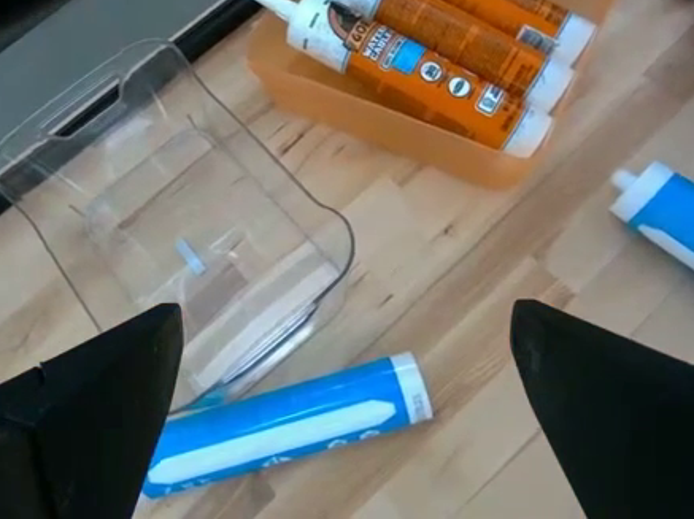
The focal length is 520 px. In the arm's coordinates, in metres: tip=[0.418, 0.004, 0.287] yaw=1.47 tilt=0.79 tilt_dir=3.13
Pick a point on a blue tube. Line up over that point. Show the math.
Blue tube: pixel (361, 402)
Going straight down, the gripper lands at: (355, 427)
Gap right in the picture: about 0.004 m
Gap up in the picture: about 0.016 m
Picture right, in the arm's axes = (cos(yaw), sin(yaw)) = (cos(1.47), sin(1.47)) = (0.101, 0.995)
Picture up, in the arm's axes = (-sin(yaw), cos(yaw)) = (-0.995, 0.101)
Move = gap right * picture right + gap up * picture up = 0.004 * (0.101, 0.995) + 0.016 * (-0.995, 0.101) = (-0.016, 0.006) m
Target = tip + move = (0.418, 0.004) + (-0.016, 0.006) = (0.402, 0.010) m
Distance to move = sqrt((-0.016)^2 + 0.006^2) = 0.017 m
Lined up before moving (within 0.02 m)? 0.017 < 0.02, so yes
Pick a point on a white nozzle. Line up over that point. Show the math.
White nozzle: pixel (280, 5)
Going straight down, the gripper lands at: (355, 427)
Gap right in the picture: about -0.048 m
Gap up in the picture: about 0.336 m
Picture right, in the arm's axes = (cos(yaw), sin(yaw)) = (cos(1.47), sin(1.47)) = (0.101, 0.995)
Picture up, in the arm's axes = (-sin(yaw), cos(yaw)) = (-0.995, 0.101)
Move = gap right * picture right + gap up * picture up = -0.048 * (0.101, 0.995) + 0.336 * (-0.995, 0.101) = (-0.339, -0.014) m
Target = tip + move = (0.418, 0.004) + (-0.339, -0.014) = (0.079, -0.010) m
Distance to move = sqrt((-0.339)^2 + (-0.014)^2) = 0.339 m
Lined up before moving (within 0.02 m)? 0.339 >= 0.02, so no
